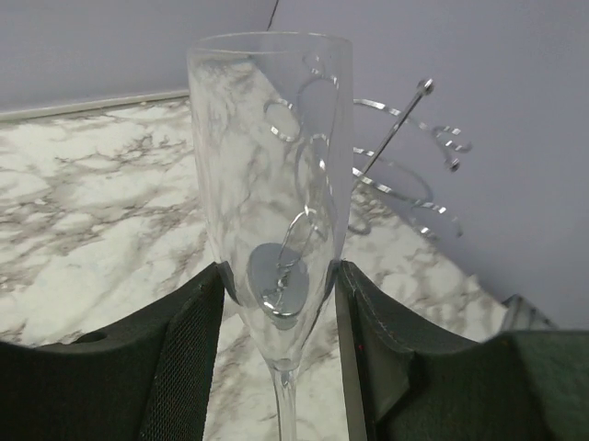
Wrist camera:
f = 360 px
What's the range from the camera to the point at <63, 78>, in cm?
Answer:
approximately 54.1 cm
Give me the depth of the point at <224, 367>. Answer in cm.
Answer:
approximately 38.7 cm
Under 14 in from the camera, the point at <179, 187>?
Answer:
no
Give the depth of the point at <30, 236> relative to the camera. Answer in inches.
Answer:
approximately 15.6 in
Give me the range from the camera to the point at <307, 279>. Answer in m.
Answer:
approximately 0.128 m
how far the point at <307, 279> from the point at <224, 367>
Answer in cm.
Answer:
approximately 30.3 cm
